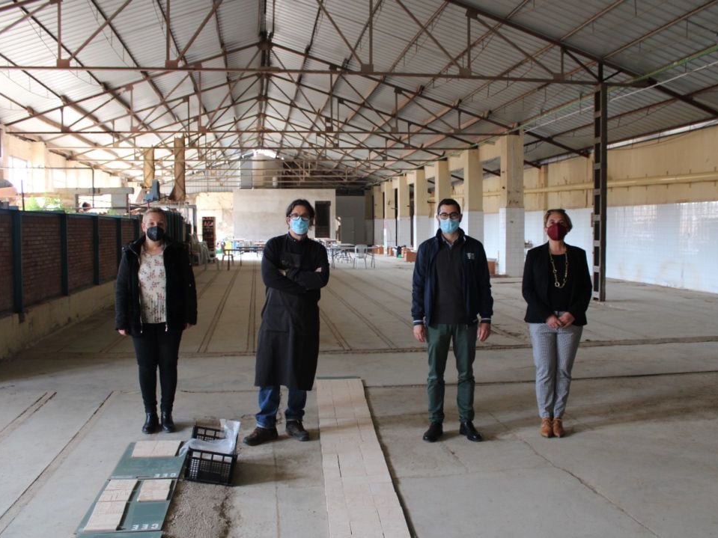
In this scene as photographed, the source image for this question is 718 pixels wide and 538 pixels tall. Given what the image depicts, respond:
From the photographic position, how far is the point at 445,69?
12.0 metres

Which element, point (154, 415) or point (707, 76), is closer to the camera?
point (154, 415)

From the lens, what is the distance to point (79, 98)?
17.2 m

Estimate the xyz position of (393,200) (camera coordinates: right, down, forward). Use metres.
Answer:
(2.05, -4.04, 35.20)

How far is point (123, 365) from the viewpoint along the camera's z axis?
6.51m

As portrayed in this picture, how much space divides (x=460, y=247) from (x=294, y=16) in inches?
492

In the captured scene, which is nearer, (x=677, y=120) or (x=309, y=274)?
(x=309, y=274)

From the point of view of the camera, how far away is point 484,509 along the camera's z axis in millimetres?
3176

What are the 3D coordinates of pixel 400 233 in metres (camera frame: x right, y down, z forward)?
(2.25, -1.93, 31.79)

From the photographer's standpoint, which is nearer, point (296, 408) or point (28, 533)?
point (28, 533)

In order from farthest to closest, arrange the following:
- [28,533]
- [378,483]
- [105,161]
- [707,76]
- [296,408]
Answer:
1. [105,161]
2. [707,76]
3. [296,408]
4. [378,483]
5. [28,533]

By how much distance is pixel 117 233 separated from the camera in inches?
488

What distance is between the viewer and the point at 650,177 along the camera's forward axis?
15.2 meters

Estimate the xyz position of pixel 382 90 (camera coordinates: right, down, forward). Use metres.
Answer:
(0.73, -5.46, 18.10)

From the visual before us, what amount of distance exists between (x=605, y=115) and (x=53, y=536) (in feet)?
40.2

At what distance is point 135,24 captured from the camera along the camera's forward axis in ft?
42.8

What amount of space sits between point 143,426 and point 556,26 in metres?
10.7

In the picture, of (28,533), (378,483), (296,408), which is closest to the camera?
(28,533)

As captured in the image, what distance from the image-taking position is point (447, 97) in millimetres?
17208

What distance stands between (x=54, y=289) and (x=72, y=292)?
647 mm

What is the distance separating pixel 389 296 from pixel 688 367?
25.0ft

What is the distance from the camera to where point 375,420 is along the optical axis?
4.68 metres

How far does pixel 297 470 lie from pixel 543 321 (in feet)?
6.40
